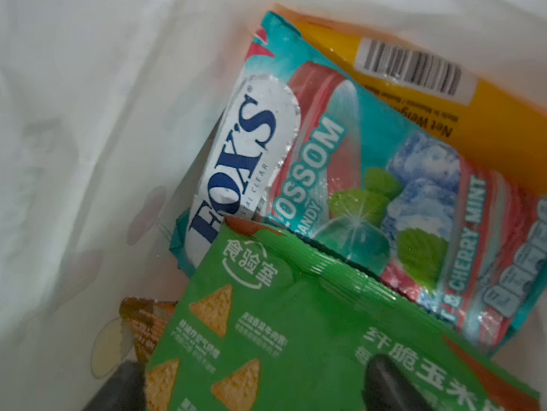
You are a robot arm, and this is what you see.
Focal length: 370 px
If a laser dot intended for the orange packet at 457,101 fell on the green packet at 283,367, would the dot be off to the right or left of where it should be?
Left
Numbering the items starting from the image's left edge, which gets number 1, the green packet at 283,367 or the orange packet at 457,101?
The green packet
